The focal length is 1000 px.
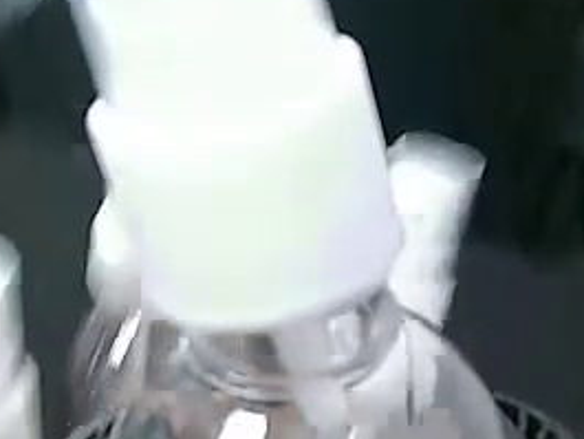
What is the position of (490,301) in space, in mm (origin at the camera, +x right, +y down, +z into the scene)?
(78, 32, 390)

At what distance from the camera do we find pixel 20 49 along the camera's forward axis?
692 mm

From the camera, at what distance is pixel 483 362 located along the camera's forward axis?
360mm

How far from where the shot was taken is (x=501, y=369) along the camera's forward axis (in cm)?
35.6

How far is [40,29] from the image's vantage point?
684 millimetres

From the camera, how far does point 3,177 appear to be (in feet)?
1.54

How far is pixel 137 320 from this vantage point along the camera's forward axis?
23.2 cm

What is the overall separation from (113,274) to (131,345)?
18 millimetres

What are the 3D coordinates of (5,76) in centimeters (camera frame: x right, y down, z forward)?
(-19.2, -9.6, 70.1)

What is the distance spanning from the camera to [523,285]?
0.40 m

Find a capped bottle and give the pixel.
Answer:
(280, 420)

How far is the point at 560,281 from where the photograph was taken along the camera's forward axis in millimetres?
400
